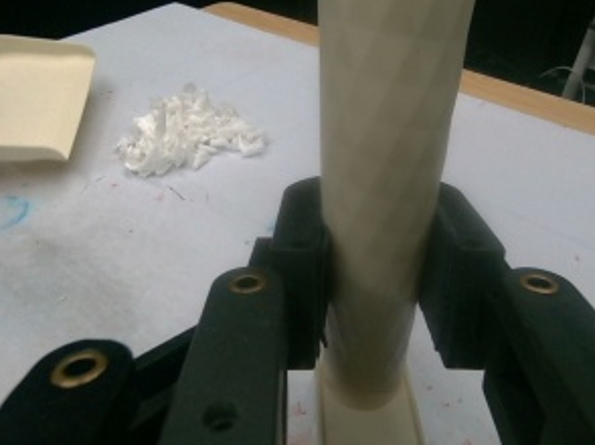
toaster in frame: no
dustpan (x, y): (5, 98)
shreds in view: yes
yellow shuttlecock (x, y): can't see any yellow shuttlecock
